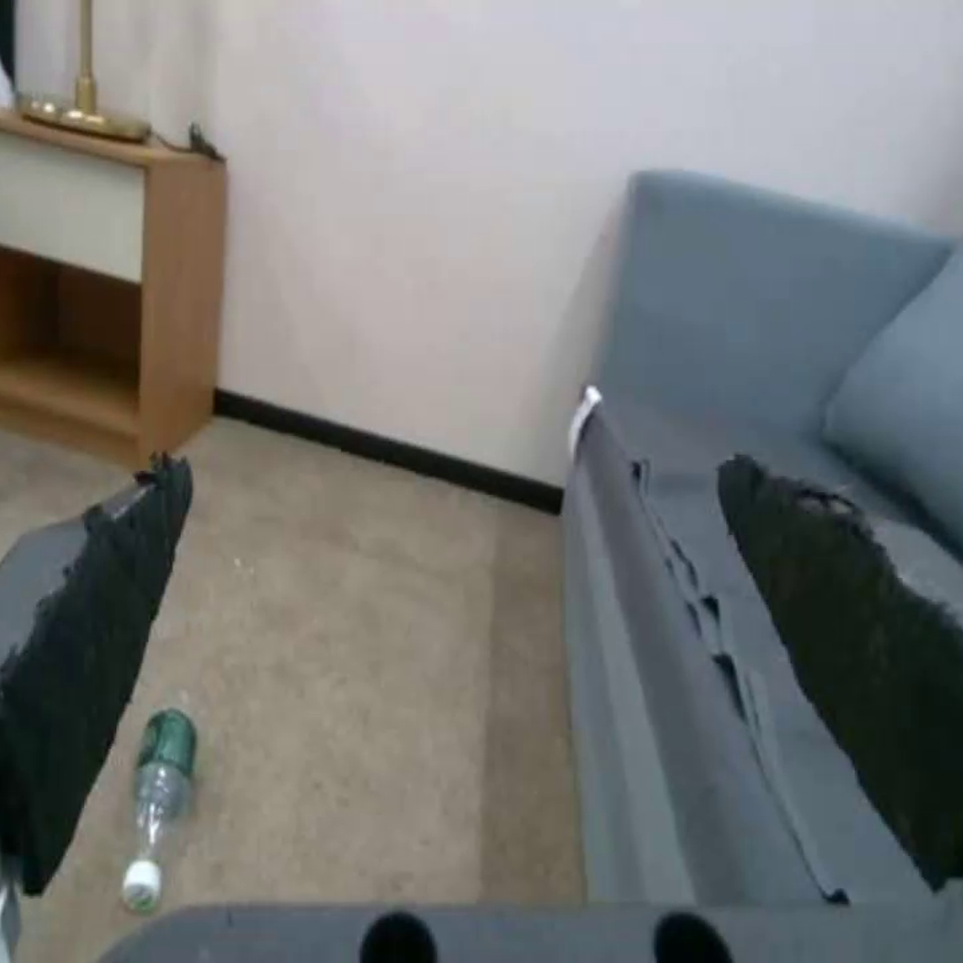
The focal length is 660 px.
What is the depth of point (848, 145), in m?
1.198
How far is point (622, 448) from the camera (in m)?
0.816
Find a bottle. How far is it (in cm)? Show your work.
Position in the image: (158, 788)
Edge pixels: (135, 807), (184, 813)
Size in the image = sqrt((184 - 135)^2 + (813 - 807)^2) = 49 px
Real size: about 4.8 cm
Distance = focal length * real size / size in the image = 660 * 4.8 / 49 = 64.7 cm
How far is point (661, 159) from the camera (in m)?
1.261
